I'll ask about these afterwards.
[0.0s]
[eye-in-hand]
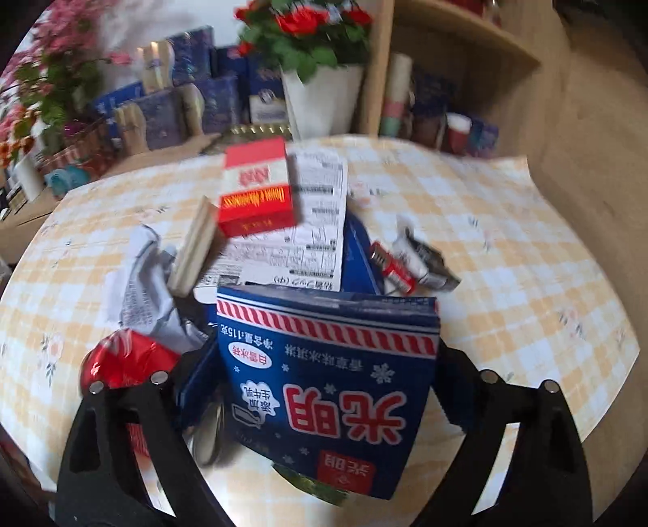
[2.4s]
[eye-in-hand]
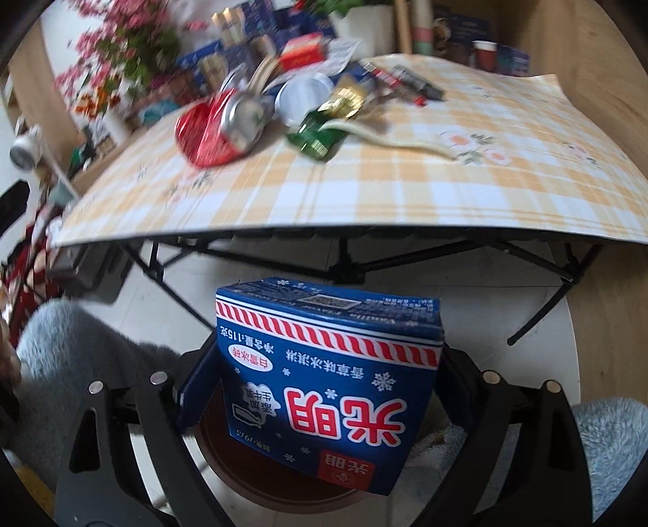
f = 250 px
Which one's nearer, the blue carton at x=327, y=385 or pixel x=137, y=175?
The blue carton at x=327, y=385
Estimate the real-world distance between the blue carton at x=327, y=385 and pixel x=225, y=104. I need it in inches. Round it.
9 in
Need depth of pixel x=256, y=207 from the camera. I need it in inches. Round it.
7 in
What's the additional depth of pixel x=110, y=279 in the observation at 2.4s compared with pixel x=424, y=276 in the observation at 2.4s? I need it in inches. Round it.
5 in
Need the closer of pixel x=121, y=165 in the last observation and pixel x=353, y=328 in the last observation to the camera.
Pixel x=353, y=328 in the last observation
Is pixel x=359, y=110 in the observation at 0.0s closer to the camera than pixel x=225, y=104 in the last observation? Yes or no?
No
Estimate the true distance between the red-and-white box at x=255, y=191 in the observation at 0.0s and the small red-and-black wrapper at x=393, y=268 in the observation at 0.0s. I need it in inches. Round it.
5 in
